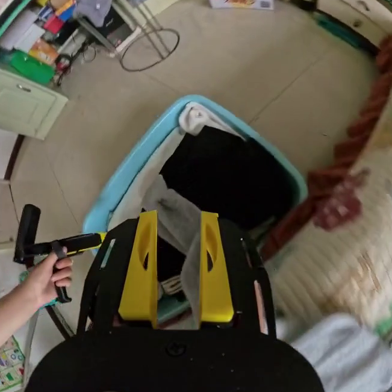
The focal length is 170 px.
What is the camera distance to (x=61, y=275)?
204 millimetres

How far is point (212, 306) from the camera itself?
0.06 metres

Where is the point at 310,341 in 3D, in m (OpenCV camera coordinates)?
(0.120, 0.136, 0.106)

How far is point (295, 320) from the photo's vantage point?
120mm

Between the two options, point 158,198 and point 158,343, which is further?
point 158,198

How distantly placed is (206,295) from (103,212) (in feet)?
1.39

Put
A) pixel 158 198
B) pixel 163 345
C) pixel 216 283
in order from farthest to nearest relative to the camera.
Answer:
pixel 158 198 → pixel 216 283 → pixel 163 345

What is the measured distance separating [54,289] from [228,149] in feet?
1.36

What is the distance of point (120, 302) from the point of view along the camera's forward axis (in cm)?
5.5

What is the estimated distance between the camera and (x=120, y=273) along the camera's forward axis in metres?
0.07

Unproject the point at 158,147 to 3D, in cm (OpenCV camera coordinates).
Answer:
(-8.7, -12.0, 40.0)

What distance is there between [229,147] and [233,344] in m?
0.33

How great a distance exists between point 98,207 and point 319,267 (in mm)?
450

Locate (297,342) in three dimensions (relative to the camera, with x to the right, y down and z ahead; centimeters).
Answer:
(10.4, 13.5, 10.9)

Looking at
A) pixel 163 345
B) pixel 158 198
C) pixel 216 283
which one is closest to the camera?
pixel 163 345

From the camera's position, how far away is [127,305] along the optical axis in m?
0.06

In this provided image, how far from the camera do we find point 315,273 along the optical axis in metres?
0.14

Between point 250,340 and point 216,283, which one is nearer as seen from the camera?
point 250,340

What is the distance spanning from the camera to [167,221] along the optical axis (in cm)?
29.8

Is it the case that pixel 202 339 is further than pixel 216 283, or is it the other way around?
pixel 216 283

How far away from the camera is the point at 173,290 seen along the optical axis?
0.33 m

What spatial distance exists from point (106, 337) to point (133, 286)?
26 millimetres

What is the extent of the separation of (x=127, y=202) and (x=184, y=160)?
188mm
